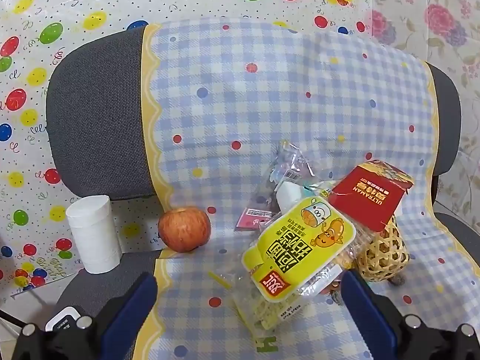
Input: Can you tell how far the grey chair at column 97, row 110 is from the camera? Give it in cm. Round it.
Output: Roughly 26 cm.
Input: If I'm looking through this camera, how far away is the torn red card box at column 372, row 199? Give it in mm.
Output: Roughly 249 mm.
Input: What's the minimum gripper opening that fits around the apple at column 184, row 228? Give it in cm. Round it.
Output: Roughly 8 cm.
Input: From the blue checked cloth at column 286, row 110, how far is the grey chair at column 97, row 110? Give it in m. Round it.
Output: Roughly 0.28 m.
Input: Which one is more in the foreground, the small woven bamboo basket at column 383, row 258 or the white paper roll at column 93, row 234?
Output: The small woven bamboo basket.
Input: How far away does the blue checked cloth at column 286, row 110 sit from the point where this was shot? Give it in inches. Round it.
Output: Roughly 12 in.
